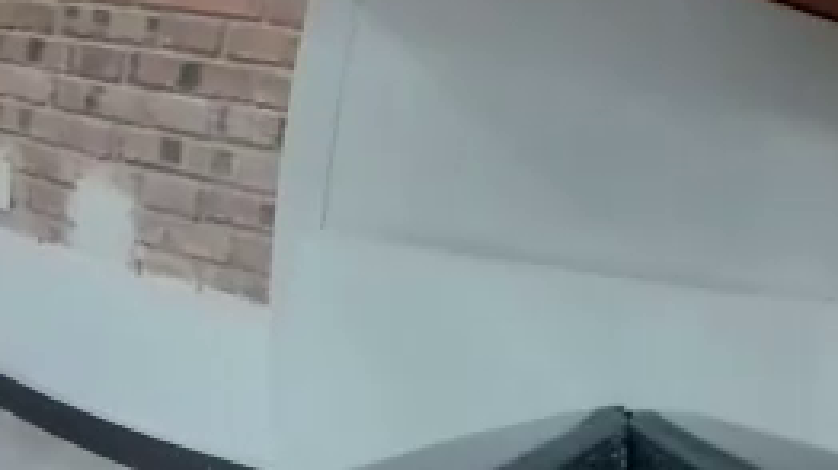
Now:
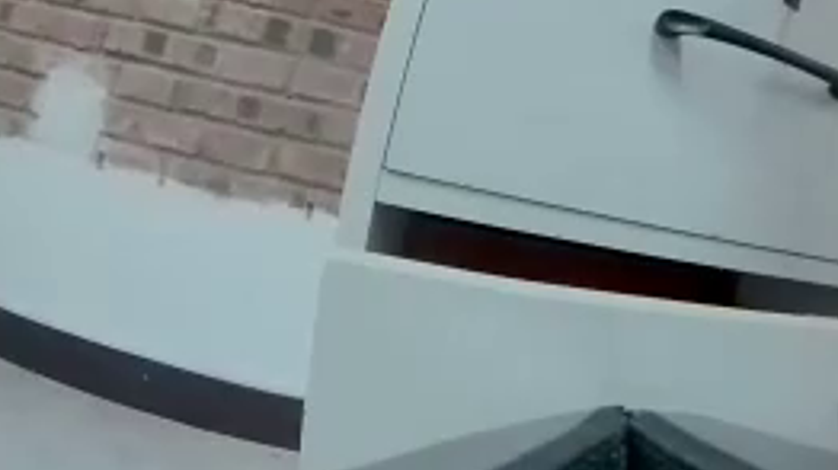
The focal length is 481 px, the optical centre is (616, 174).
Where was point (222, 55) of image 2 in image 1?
[238, 161]
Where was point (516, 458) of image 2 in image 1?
on the gripper
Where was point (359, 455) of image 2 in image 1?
on the gripper
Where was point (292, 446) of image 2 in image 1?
out of view
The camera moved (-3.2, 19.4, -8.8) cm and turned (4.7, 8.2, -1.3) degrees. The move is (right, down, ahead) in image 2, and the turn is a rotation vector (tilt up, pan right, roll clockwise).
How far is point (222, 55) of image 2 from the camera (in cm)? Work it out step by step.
Match in image 1: (238, 161)
Lens distortion: too large to triangulate
Depth ≈ 60.1 cm
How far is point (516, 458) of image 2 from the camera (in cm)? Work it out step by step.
Match in image 1: it moves with the camera, so can't triangulate
Depth ≈ 8.4 cm
